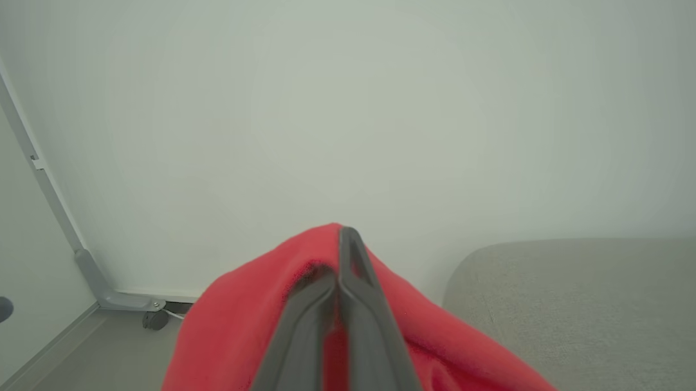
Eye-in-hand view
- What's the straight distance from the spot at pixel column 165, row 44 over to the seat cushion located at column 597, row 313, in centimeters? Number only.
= 79.8
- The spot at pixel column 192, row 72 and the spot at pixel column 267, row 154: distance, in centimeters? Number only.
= 21.1
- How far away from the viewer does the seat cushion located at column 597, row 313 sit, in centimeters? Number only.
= 35.2
